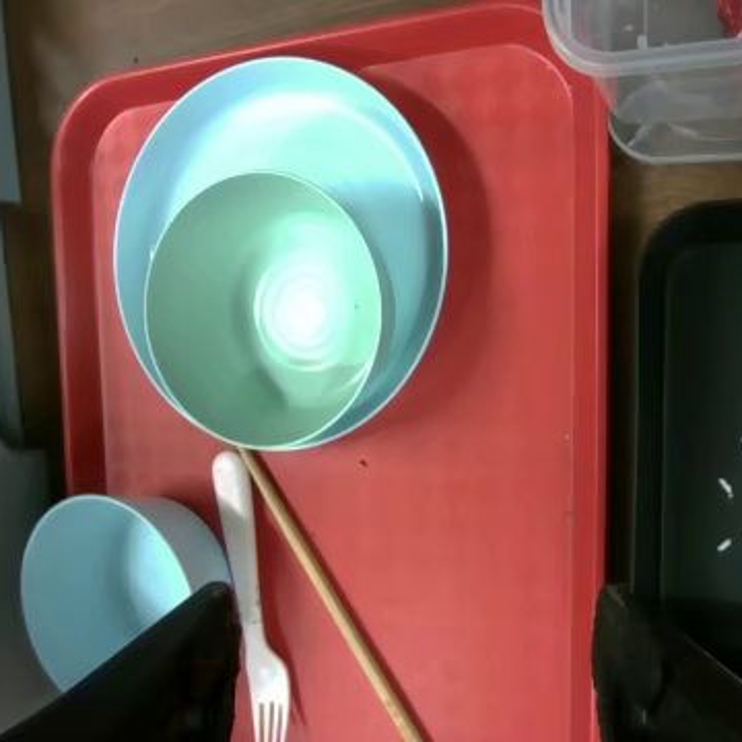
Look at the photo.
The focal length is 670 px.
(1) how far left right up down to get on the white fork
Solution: left by 8 centimetres, down by 22 centimetres
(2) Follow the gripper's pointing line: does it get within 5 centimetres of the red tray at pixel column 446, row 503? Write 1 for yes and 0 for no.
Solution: 0
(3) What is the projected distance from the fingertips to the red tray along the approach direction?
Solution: 19 centimetres
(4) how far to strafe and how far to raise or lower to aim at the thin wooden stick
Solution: left by 2 centimetres, down by 20 centimetres
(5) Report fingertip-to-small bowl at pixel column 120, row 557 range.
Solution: 35 centimetres
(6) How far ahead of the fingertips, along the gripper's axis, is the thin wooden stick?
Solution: 17 centimetres
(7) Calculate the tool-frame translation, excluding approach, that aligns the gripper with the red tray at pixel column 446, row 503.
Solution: right by 1 centimetre, down by 12 centimetres
